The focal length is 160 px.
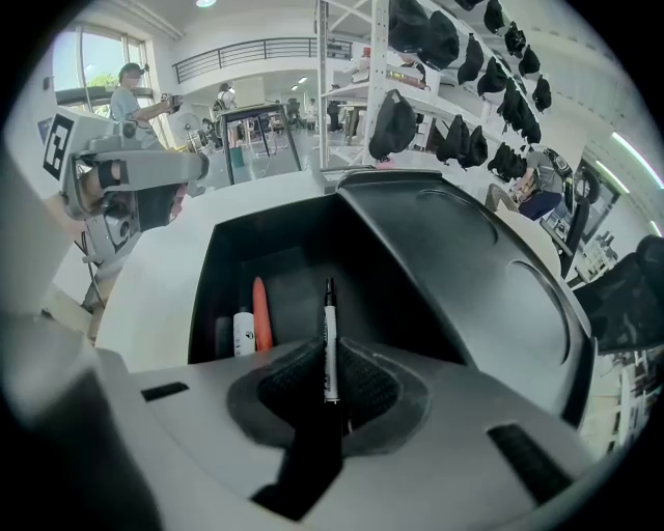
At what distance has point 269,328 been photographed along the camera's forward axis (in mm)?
114

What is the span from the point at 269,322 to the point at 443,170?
3.591 feet

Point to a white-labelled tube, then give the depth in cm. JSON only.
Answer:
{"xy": [244, 335], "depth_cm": 10.1}

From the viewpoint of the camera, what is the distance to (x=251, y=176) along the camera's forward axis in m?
1.676

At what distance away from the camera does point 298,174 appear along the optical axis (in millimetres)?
345

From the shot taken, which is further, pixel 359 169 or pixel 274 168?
pixel 274 168

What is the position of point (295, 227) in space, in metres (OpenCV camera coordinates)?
(-0.036, -0.036, 0.154)

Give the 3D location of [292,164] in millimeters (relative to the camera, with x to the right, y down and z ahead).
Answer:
(-524, -1344, 1895)

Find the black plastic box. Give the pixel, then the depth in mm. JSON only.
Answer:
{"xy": [209, 273], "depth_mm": 97}

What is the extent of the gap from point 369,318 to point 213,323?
0.119 metres

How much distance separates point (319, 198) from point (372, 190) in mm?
50

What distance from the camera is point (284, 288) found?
0.144m

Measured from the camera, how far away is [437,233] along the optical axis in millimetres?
96

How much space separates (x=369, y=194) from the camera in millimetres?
127

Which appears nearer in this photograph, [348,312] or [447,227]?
[447,227]

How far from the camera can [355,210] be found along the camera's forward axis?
0.117 m

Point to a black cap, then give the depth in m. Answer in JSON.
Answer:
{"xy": [330, 297], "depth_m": 0.132}

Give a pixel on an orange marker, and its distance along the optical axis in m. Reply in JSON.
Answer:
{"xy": [261, 312], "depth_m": 0.119}

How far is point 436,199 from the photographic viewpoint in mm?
126

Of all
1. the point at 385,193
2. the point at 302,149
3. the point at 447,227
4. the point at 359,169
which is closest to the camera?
the point at 447,227

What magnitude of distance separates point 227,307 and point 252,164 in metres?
2.634
